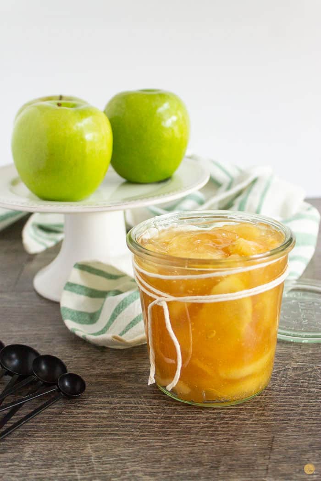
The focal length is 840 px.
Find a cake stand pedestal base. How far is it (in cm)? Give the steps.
Location: (85, 248)
Edges: (35, 288), (124, 219)
Span in the image = sqrt((124 - 35)^2 + (288 - 219)^2) = 113 px
Actual span: about 9.6 cm
Distance = focal length * actual span / span in the image = 840 * 9.6 / 113 = 71.4 cm
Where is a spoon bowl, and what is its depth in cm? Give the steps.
Location: (48, 368)
Edges: (32, 364), (66, 372)
Span in the image = sqrt((66 - 32)^2 + (372 - 364)^2) = 35 px
Actual span: about 2.3 cm
Distance = focal length * actual span / span in the image = 840 * 2.3 / 35 = 55.2 cm
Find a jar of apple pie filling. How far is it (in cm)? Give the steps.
Location: (211, 301)
Edges: (209, 212), (212, 405)
Span in the image = sqrt((212 - 209)^2 + (405 - 212)^2) = 193 px
Actual span: about 12.1 cm
Distance = focal length * actual span / span in the image = 840 * 12.1 / 193 = 52.7 cm
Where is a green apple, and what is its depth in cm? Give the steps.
Location: (61, 148)
Edges: (40, 102), (84, 198)
Span in the image = sqrt((84 - 40)^2 + (198 - 102)^2) = 106 px
Actual span: about 8.4 cm
Distance = focal length * actual span / span in the image = 840 * 8.4 / 106 = 66.6 cm
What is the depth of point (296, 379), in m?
0.570
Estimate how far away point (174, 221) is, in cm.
58.5
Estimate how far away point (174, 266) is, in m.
0.511
